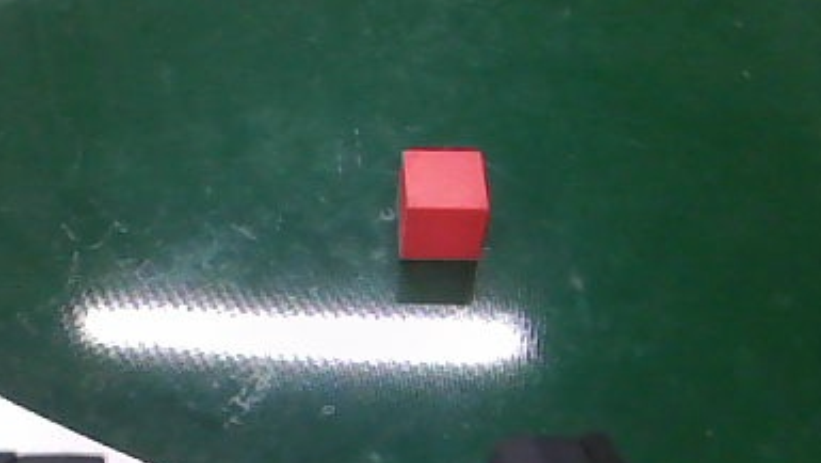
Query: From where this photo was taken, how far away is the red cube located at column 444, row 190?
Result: 44.0 centimetres
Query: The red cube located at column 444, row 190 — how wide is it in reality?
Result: 3.7 centimetres
